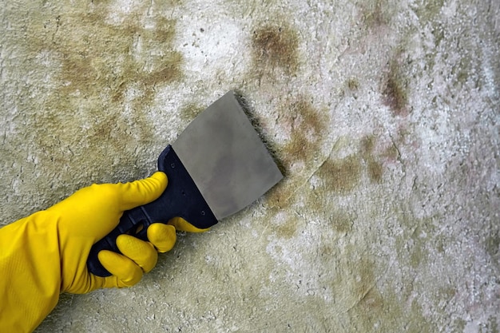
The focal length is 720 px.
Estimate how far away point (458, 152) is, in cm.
72.5
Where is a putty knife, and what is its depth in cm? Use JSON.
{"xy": [202, 176], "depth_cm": 71.7}
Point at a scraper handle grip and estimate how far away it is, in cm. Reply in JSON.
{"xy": [157, 211], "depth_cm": 72.0}
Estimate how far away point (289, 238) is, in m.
0.745
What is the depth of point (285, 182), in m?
0.738
